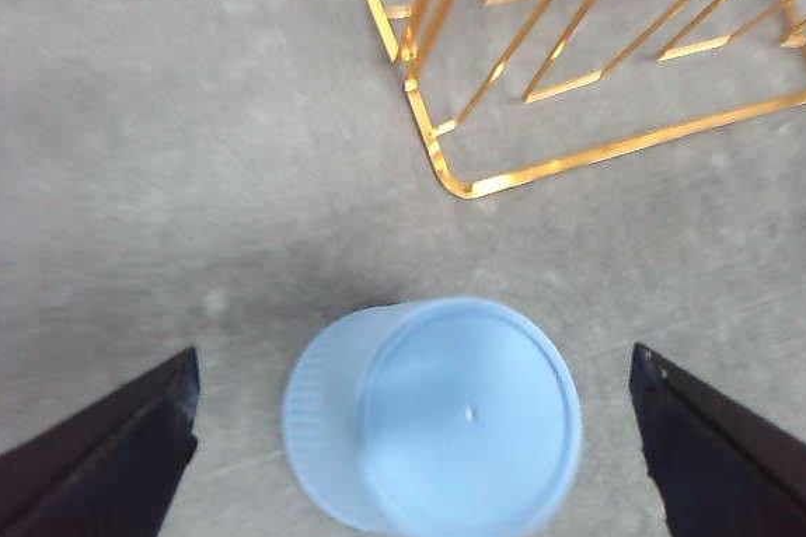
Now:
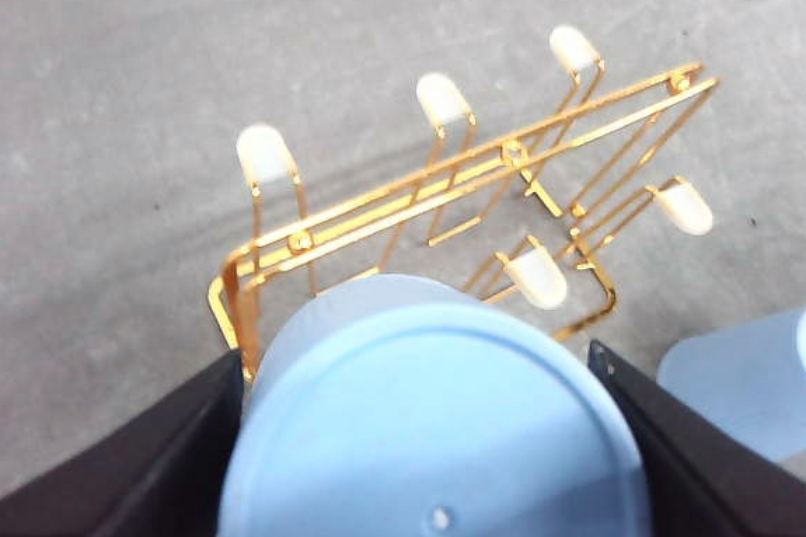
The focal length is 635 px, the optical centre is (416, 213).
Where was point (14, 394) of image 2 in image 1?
[135, 28]
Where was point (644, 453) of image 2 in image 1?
on the gripper
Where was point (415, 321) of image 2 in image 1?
moved
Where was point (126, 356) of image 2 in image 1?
[264, 18]
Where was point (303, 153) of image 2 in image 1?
out of view
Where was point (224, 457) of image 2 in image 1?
on the gripper
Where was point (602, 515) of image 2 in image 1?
moved
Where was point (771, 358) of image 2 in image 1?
out of view
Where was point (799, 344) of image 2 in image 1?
out of view
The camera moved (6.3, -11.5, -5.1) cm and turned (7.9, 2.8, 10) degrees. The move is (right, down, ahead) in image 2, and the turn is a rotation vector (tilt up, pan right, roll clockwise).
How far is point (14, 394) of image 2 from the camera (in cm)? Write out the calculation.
In image 1: (135, 28)
Lens distortion: small
With the camera's turn undone = (135, 28) rotated by (-7.9, -2.8, -10) degrees = (84, 170)
Shift in y = 170 - 394 = -224 px
Pixels from centre = 170 - 213 = -43 px
Depth = (focal length * move down - pixels from centre * move ahead) / shift = (635 * (-11.5) - (-43) * (-5.1)) / (-224) = (-7302.5 - 219.3) / (-224) = -7521.8 / (-224) = 33.6 cm
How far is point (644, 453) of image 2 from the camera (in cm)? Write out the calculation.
In image 1: it moves with the camera, so can't triangulate
Depth: about 9.6 cm
